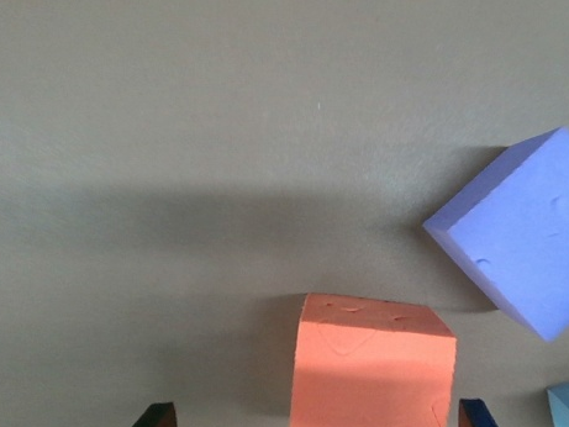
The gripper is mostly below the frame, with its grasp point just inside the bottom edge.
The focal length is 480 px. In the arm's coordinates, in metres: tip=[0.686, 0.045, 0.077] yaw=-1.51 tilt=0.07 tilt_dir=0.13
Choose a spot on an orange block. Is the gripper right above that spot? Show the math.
Orange block: at (373, 358)
Spot straight below the gripper: (321, 391)
Error right in the image ≈ 0.020 m
Error up in the image ≈ 0.013 m
Image right, in the arm's axes = (cos(yaw), sin(yaw)) = (cos(-1.51), sin(-1.51)) = (0.061, -0.998)
Image up, in the arm's axes = (-sin(yaw), cos(yaw)) = (0.998, 0.061)
Move = error right × image right + error up × image up = 0.020 × (0.061, -0.998) + 0.013 × (0.998, 0.061) = (0.014, -0.019) m
Goal = tip + move = (0.686, 0.045) + (0.014, -0.019) = (0.700, 0.026) m
Distance to move = √(0.014² + (-0.019)²) = 0.024 m
Lined up (within 0.02 m)? 0.024 ≥ 0.02, so no
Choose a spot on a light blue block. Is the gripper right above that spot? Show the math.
Light blue block: at (546, 233)
Spot straight below the gripper: (321, 391)
Error right in the image ≈ 0.086 m
Error up in the image ≈ 0.059 m
Image right, in the arm's axes = (cos(yaw), sin(yaw)) = (cos(-1.51), sin(-1.51)) = (0.061, -0.998)
Image up, in the arm's axes = (-sin(yaw), cos(yaw)) = (0.998, 0.061)
Move = error right × image right + error up × image up = 0.086 × (0.061, -0.998) + 0.059 × (0.998, 0.061) = (0.064, -0.082) m
Goal = tip + move = (0.686, 0.045) + (0.064, -0.082) = (0.750, -0.037) m
Distance to move = √(0.064² + (-0.082)²) = 0.104 m
Lined up (within 0.02 m)? 0.104 ≥ 0.02, so no
